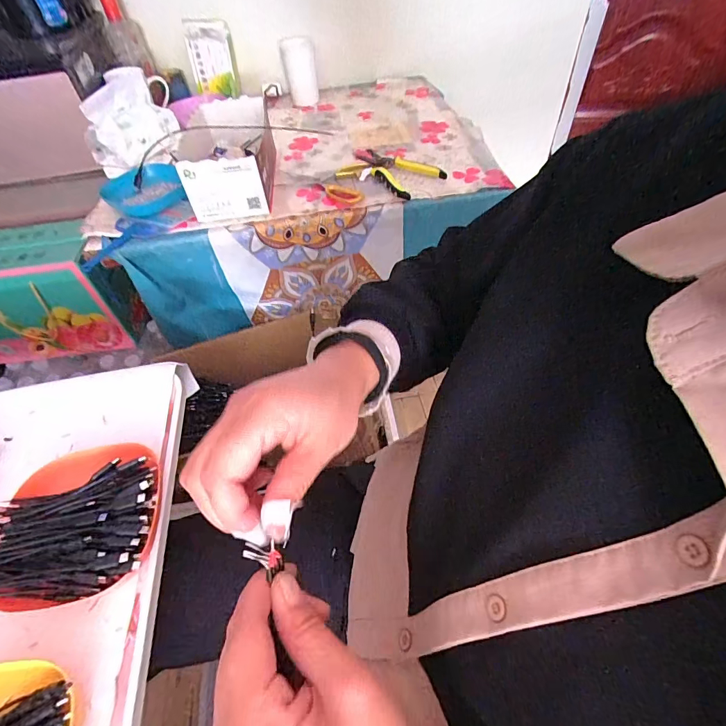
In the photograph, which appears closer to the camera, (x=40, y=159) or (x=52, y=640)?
(x=52, y=640)

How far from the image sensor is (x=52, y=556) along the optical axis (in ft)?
1.062

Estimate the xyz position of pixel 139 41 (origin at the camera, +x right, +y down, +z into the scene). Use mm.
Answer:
(-463, -665, 829)

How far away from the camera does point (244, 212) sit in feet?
2.141

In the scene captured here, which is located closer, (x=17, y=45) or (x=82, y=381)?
(x=82, y=381)

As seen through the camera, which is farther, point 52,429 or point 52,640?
point 52,429

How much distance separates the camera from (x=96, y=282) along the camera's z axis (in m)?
0.780

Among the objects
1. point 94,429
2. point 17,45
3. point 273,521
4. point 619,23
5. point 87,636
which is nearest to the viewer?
point 273,521

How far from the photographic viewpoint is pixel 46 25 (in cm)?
70.0

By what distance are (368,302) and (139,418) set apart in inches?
11.57

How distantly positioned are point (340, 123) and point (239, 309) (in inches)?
18.63

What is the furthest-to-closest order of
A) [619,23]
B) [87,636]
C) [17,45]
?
[619,23] > [17,45] > [87,636]

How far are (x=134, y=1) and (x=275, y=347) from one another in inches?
28.28

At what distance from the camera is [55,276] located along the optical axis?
0.750 metres

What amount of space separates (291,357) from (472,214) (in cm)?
45.3

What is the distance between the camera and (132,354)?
0.901 m

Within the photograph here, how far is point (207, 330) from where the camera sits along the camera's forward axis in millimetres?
813

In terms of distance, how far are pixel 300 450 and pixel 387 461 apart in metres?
0.187

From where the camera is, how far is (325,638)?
18.8cm

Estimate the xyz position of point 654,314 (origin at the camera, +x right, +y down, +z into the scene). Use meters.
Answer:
(0.107, -0.018, 0.147)

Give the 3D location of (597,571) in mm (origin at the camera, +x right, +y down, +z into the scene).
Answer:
(109, 97, 186)

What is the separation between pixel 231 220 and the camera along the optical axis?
657mm

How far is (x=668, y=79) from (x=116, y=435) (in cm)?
207.1
